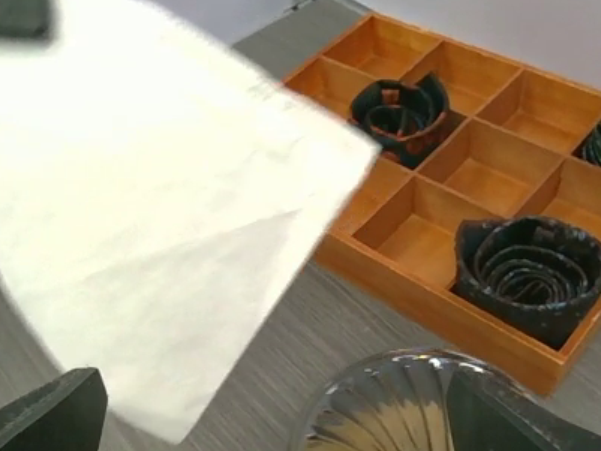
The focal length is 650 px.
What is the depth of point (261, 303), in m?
0.194
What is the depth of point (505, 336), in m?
0.421
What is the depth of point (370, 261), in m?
0.471
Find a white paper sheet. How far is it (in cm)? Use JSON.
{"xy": [162, 177], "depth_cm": 18.1}
